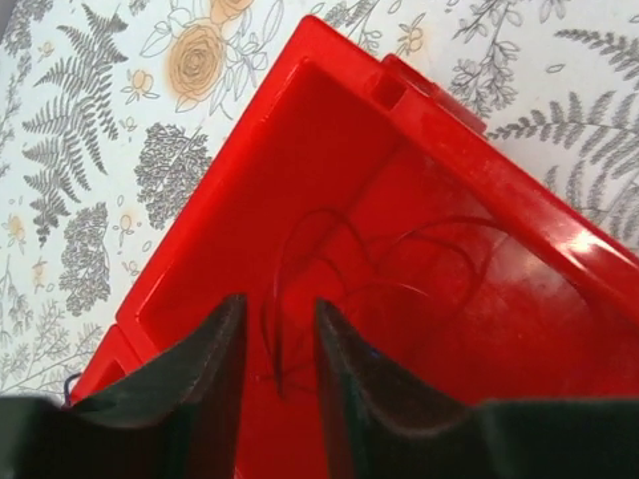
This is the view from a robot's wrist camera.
<question>For alignment with the red tray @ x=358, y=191, what lateral step should the arm take? Roughly is fine. Don't use digits.</question>
<answer>thirty millimetres right</answer>
<question>Compute the distance along the gripper's forward axis from the finger tips to the red tray. Roughly is fine. Don't use digits.</question>
<answer>sixty-six millimetres</answer>
